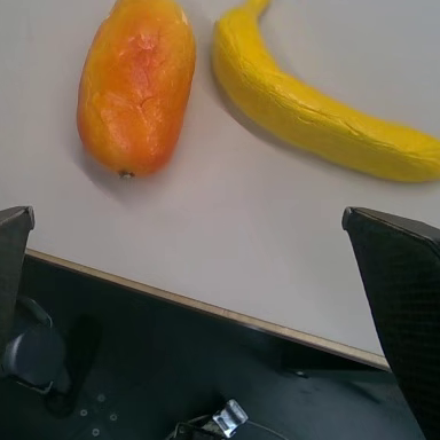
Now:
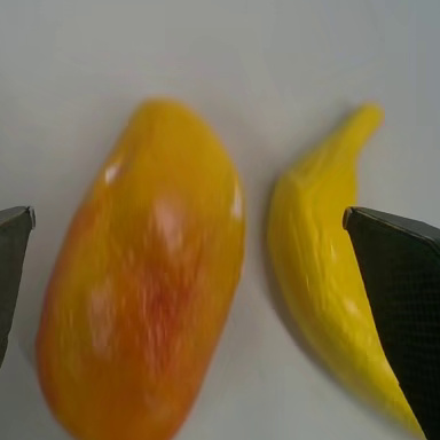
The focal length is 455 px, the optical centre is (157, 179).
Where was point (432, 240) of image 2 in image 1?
on the gripper
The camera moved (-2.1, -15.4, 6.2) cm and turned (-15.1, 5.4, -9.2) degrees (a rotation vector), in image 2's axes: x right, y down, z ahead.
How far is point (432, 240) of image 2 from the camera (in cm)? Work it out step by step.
In image 1: it moves with the camera, so can't triangulate
Estimated depth ≈ 7.3 cm
